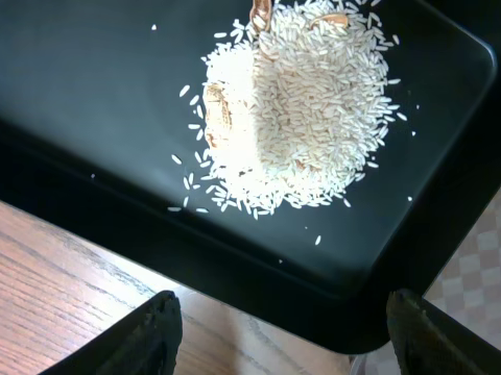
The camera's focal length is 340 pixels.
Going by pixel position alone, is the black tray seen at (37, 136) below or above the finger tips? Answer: Above.
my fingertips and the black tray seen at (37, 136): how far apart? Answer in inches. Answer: 6.5 inches.
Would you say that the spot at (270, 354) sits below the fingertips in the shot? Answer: Yes.
